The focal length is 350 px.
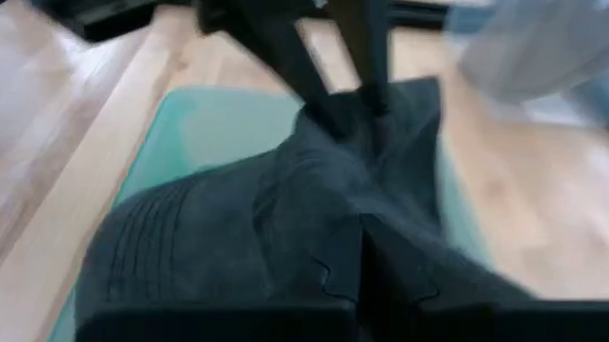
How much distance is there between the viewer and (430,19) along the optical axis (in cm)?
51.7

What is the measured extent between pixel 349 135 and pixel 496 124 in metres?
0.284

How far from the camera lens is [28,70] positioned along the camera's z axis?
358mm

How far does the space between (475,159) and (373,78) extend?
21.9 centimetres

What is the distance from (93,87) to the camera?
0.348 m

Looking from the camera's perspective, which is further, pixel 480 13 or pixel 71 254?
pixel 480 13

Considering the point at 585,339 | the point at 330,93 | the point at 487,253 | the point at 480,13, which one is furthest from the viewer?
the point at 480,13

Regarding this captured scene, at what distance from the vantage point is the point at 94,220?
0.799 ft

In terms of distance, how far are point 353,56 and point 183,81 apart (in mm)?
255

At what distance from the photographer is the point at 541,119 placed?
0.384 m

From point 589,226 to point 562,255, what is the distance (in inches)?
1.98

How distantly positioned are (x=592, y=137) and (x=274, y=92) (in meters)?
0.351

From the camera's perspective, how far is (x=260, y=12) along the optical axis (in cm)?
12.9

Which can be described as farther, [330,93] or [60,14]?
[330,93]

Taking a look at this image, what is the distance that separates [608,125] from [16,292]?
550mm

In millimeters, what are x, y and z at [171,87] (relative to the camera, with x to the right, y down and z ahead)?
(-133, -84, 360)

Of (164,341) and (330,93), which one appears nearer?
(164,341)

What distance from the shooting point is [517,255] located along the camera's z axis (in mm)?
254

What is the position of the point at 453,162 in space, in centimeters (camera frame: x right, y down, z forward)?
(13.8, -0.8, 32.1)

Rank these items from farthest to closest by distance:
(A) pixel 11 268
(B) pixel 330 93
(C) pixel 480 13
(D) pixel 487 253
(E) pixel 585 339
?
(C) pixel 480 13 > (D) pixel 487 253 > (A) pixel 11 268 > (B) pixel 330 93 > (E) pixel 585 339

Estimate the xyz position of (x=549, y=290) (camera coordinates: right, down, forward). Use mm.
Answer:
(171, 83, 236)

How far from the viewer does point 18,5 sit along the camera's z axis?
45.0 centimetres

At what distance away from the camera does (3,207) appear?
9.63 inches
